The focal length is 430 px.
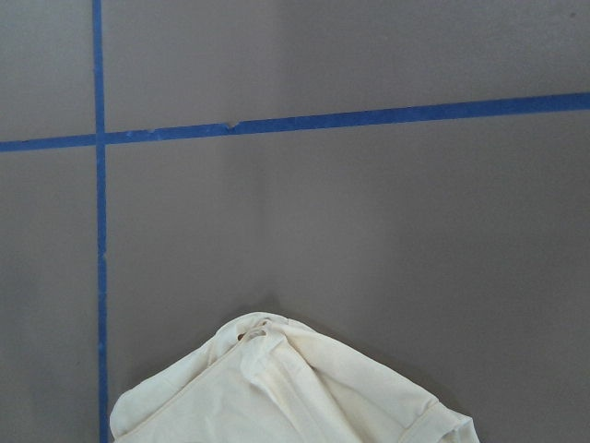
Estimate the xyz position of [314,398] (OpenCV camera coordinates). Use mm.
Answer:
(13, 125, 299)

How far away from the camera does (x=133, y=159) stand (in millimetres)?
363

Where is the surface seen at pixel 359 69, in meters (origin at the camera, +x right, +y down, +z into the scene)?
(0.044, -0.105, 0.296)

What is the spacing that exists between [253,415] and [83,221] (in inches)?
8.83

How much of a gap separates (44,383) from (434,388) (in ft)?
1.17

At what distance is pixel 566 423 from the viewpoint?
261 mm

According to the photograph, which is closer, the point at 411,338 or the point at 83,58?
the point at 411,338

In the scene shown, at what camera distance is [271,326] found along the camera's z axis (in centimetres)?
31.4

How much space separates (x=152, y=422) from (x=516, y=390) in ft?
0.87

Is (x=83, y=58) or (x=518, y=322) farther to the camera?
(x=83, y=58)

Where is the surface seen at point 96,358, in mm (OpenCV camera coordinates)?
(-180, 125, 384)

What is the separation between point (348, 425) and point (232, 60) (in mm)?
280

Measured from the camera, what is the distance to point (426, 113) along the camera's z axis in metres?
0.28

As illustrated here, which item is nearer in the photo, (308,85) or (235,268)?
(308,85)

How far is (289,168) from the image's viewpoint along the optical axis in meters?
0.32

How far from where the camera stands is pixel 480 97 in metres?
0.27

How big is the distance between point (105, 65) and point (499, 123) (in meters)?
0.32

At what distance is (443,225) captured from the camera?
0.925 feet

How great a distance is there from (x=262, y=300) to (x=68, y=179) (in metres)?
0.21

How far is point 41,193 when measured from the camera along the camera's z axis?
0.40 metres

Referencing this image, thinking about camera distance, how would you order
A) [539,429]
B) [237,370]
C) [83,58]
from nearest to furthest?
[539,429] < [237,370] < [83,58]

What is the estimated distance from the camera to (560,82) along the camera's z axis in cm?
25.7

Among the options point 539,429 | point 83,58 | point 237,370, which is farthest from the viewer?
point 83,58
